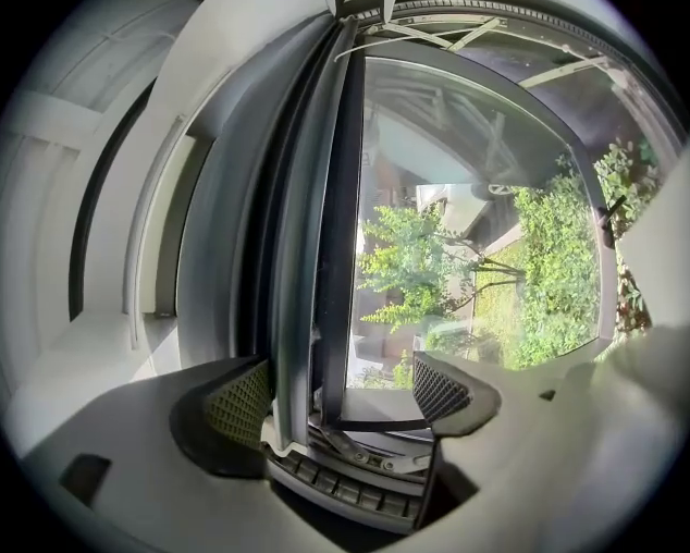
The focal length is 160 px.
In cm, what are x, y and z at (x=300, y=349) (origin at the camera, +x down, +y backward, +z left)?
(3.6, -7.6, 2.2)

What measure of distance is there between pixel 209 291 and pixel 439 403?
0.129m

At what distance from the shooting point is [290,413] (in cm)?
7.7

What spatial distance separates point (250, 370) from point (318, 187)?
89 mm

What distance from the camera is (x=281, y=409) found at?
7.6 cm

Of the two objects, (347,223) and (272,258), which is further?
(347,223)

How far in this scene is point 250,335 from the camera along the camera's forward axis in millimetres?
78

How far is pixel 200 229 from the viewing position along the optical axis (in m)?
0.072

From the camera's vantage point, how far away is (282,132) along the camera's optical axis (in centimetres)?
7.8

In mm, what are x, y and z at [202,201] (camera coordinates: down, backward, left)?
(-42, -71, 80)

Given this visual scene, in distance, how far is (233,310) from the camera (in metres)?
0.076

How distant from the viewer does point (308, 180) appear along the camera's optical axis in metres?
0.074

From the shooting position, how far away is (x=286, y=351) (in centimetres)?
7.4

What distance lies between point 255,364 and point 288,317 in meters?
0.027

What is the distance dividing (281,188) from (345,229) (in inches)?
1.73

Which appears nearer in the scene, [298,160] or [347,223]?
[298,160]

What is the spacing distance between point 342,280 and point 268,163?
0.081 m

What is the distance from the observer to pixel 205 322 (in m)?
0.075

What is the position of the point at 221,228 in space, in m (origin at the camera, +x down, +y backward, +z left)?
(-0.026, -0.074, 0.065)

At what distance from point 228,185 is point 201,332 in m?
0.084
